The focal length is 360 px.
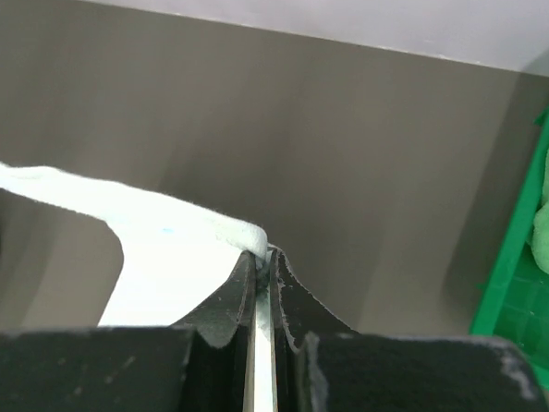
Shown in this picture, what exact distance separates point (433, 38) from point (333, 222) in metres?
0.19

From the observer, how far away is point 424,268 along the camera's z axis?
1.008 feet

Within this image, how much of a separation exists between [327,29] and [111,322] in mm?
363

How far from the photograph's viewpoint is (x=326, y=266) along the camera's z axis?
0.33m

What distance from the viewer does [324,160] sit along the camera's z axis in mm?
350

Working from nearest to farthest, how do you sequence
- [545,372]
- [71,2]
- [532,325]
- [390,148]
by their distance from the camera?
[545,372], [532,325], [390,148], [71,2]

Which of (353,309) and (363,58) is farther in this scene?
(363,58)

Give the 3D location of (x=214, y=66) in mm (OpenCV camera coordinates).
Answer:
(-66, -155, 403)

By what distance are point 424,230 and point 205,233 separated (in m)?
0.22

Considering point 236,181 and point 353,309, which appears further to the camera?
point 236,181

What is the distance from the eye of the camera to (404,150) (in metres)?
0.33

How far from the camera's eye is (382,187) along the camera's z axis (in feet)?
1.09

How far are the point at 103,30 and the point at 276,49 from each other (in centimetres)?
23.6

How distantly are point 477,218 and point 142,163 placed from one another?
0.34 meters

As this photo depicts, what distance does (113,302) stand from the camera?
0.36 meters

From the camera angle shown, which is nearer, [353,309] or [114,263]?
[353,309]

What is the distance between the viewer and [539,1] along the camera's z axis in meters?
0.26

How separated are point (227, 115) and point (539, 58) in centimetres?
28.7

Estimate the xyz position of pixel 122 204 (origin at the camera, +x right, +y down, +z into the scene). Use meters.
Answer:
(-0.074, -0.001, 0.175)

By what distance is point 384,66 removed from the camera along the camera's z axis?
35.7cm

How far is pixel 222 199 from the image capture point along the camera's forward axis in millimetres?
366

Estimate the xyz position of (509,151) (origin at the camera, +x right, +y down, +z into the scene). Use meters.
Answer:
(0.205, -0.048, 0.312)

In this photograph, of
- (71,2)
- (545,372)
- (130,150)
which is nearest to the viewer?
(545,372)
